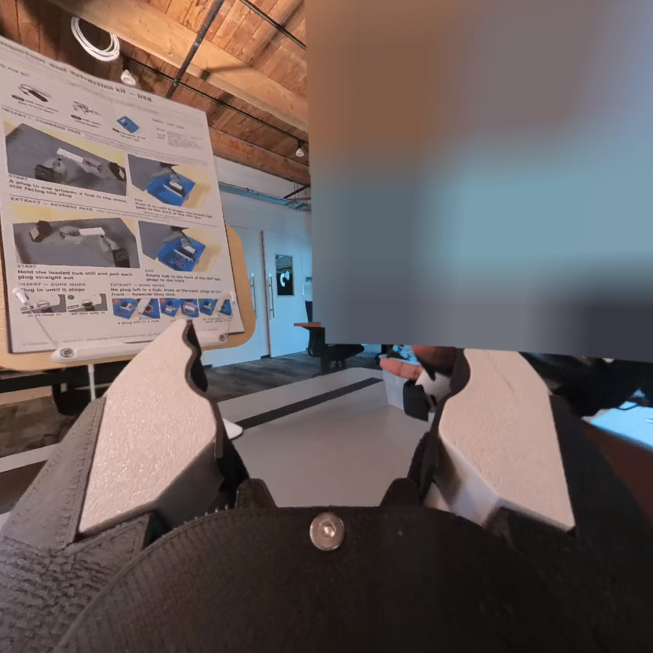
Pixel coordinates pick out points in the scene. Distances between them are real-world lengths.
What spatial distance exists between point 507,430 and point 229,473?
0.232 ft

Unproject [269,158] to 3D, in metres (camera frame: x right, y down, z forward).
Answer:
(-0.913, -2.705, 4.767)

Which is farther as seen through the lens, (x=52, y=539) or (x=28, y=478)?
(x=28, y=478)

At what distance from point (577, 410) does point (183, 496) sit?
0.729 ft

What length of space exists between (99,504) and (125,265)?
0.461 metres

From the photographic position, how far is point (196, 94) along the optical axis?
347.4 centimetres

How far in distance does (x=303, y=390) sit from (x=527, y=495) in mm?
695

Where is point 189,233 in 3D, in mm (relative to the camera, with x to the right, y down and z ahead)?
(-233, -157, 499)

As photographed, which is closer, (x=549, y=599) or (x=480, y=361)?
(x=549, y=599)

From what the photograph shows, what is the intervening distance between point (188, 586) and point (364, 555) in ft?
0.089

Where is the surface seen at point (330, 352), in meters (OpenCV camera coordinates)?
(0.050, 0.284, 3.039)

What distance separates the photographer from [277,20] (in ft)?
8.702

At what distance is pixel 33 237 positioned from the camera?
372 mm

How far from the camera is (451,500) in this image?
6.8cm

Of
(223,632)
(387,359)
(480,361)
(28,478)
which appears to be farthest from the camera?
(28,478)

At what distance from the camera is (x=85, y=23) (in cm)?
240.6

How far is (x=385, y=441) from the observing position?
0.426m

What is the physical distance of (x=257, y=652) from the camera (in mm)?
37

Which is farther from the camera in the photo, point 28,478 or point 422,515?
point 28,478

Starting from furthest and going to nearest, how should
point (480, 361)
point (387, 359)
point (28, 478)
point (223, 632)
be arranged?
1. point (28, 478)
2. point (387, 359)
3. point (480, 361)
4. point (223, 632)

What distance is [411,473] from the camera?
1.007ft

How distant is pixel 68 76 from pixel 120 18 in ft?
9.957

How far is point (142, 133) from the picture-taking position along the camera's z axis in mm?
493
